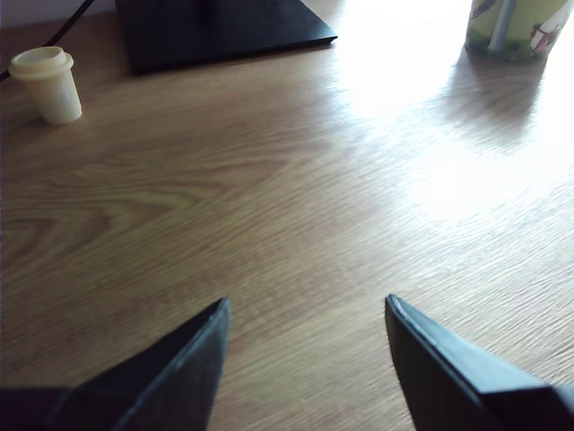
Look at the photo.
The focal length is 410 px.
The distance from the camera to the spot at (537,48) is 326 mm.
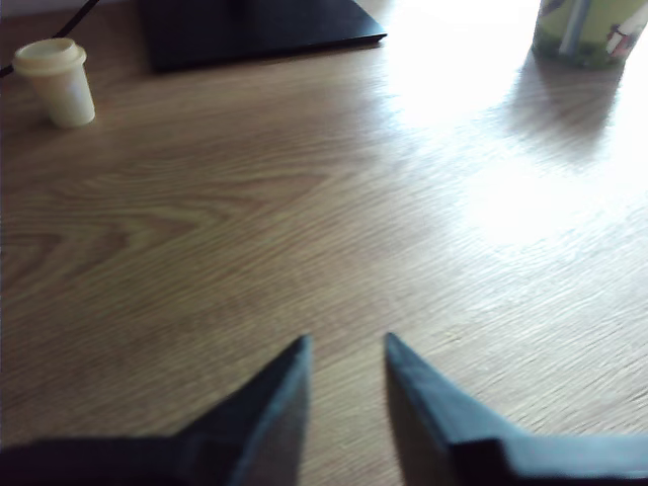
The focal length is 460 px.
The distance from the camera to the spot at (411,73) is 329 mm.
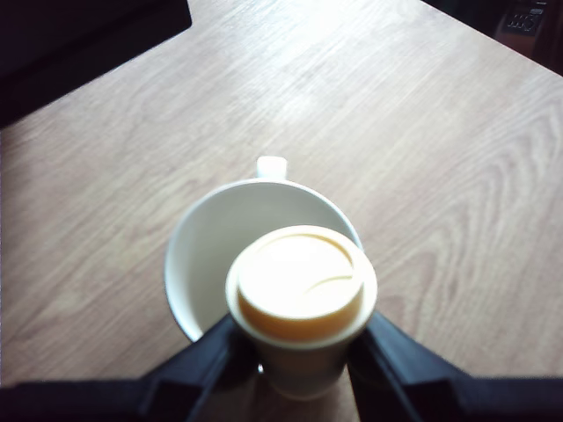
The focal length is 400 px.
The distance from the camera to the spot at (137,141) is 286 mm.
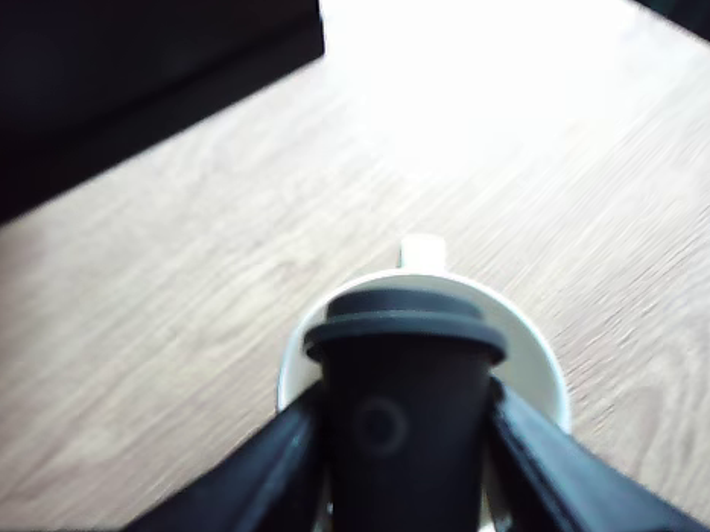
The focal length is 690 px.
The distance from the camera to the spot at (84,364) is 279 mm.
